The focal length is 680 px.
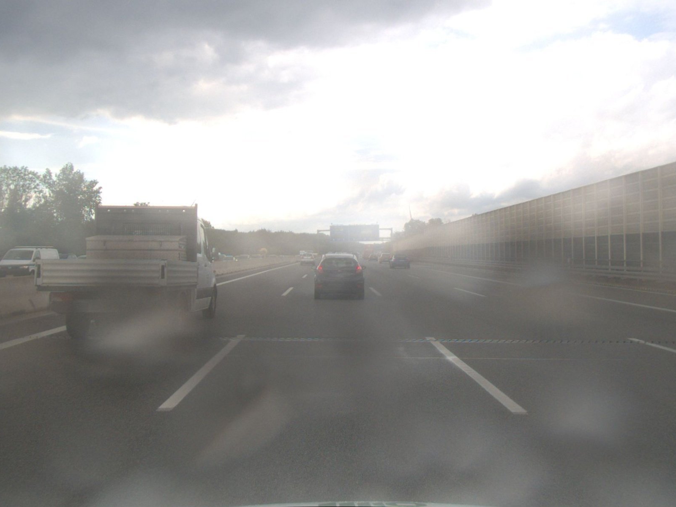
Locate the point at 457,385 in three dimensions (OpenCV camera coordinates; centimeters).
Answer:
(140, 147, 799)

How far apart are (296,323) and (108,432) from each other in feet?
28.9

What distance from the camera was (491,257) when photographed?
68.7 meters

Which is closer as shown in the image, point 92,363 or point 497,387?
point 497,387

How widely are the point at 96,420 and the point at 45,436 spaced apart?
0.59 metres

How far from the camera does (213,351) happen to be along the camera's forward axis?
34.6 feet

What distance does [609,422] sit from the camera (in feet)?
20.6

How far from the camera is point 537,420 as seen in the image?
20.7ft

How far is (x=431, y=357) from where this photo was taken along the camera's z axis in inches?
396

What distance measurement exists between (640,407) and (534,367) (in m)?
2.43

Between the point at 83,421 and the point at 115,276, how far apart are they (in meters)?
3.16

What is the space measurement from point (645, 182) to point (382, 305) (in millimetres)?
21242

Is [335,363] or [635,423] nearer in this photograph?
[635,423]

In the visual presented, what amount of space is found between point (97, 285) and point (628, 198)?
33.6 meters

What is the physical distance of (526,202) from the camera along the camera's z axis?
183 ft

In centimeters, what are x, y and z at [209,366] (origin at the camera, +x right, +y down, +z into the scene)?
(-171, 144, 909)

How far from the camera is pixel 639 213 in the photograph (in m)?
35.3

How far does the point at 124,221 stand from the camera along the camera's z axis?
38.9 feet

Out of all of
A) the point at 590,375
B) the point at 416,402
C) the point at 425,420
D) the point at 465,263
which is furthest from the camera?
the point at 465,263

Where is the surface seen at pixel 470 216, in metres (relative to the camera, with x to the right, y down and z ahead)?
(15.29, -4.12, 78.61)

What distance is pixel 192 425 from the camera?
6132 mm

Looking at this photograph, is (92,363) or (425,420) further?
(92,363)

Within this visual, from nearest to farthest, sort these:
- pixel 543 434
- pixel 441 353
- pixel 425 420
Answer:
pixel 543 434 → pixel 425 420 → pixel 441 353
